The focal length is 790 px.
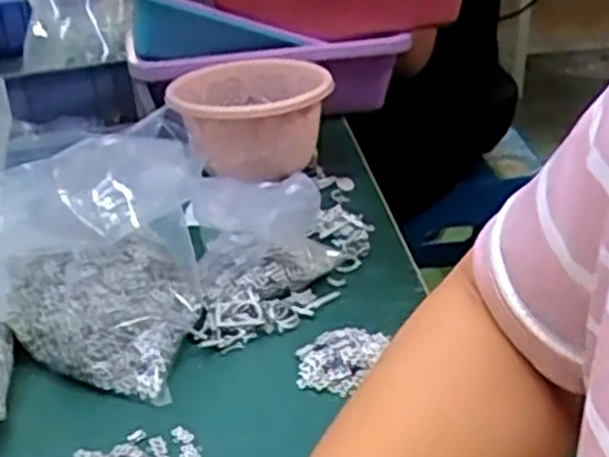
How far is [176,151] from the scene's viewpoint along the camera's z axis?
0.518m

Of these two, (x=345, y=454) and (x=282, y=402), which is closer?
(x=345, y=454)

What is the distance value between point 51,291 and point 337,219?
8.94 inches

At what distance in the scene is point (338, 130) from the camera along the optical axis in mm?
861

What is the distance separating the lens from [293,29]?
2.477 ft

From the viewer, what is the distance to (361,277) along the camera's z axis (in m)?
0.575

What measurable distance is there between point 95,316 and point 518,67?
2.136m

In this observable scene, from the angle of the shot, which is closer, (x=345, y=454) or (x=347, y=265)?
(x=345, y=454)

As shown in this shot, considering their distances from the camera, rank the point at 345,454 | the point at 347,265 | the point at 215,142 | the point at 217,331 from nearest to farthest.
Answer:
1. the point at 345,454
2. the point at 217,331
3. the point at 347,265
4. the point at 215,142

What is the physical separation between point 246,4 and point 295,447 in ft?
1.460

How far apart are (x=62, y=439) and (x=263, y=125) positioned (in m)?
0.319

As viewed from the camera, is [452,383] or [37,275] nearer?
[452,383]

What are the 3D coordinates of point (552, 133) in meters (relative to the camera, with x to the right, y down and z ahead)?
(0.794, -0.303, 2.570)

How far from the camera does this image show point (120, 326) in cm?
48.7

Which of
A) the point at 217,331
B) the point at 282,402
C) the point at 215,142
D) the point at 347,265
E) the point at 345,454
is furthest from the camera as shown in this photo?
the point at 215,142

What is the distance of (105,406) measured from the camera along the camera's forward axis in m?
0.466

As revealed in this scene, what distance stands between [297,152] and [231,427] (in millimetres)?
315

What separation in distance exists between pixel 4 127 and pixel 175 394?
0.747 feet

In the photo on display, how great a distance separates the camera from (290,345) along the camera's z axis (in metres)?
0.508

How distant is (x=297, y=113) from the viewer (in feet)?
2.153

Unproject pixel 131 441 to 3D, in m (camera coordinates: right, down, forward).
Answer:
(-0.095, 0.118, 0.437)

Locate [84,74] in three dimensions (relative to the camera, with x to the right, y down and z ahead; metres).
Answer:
(-0.233, -0.163, 0.835)

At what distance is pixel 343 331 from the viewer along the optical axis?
510 millimetres
